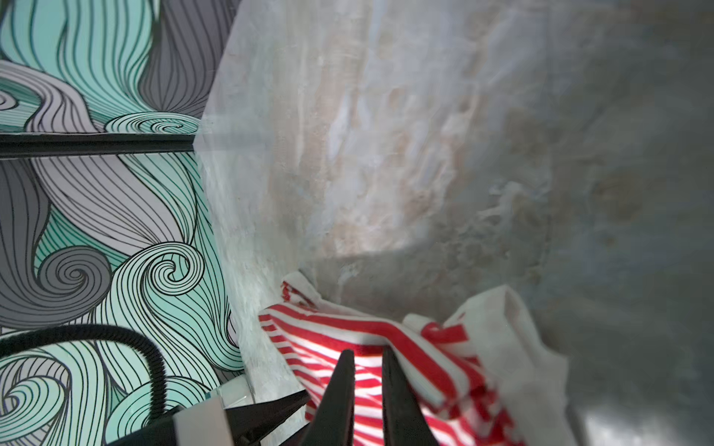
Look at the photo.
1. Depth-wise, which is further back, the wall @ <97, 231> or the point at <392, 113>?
The wall @ <97, 231>.
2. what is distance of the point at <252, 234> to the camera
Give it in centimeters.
31.5 cm.
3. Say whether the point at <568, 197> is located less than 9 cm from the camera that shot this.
Yep.
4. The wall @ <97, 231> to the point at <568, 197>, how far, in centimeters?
72.0 cm.
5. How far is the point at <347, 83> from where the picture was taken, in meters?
0.124 m.
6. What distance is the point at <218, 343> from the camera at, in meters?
0.609 m.
